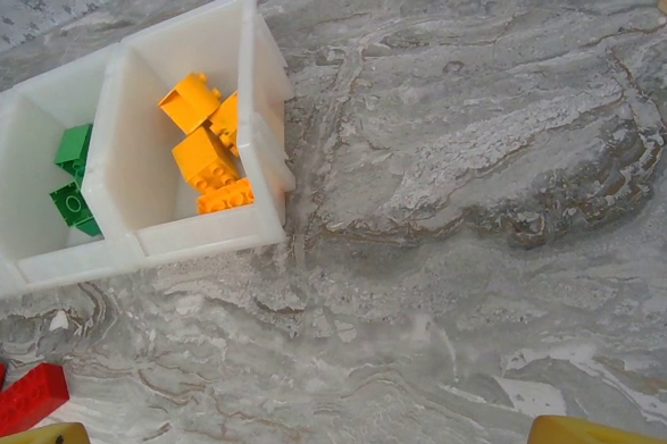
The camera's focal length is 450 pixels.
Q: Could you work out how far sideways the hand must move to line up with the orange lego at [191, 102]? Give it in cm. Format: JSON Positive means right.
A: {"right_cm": -8.7}
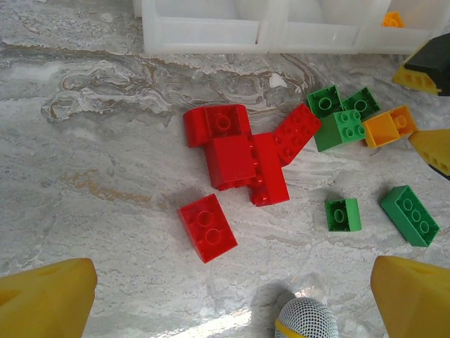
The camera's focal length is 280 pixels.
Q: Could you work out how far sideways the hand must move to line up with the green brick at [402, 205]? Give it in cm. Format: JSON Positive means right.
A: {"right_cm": 18.7}
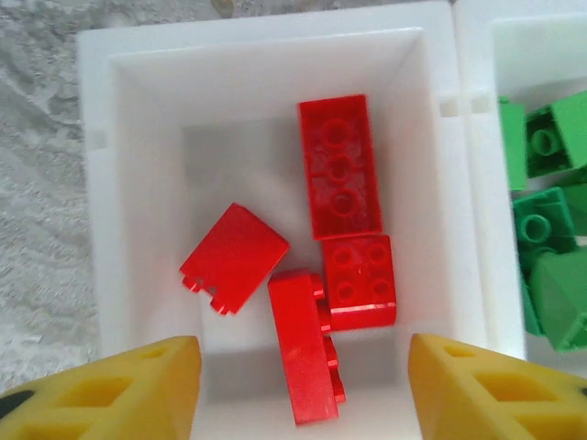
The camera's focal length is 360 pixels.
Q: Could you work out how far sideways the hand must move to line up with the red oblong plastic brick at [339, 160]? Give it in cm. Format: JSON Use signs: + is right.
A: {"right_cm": 1.6}
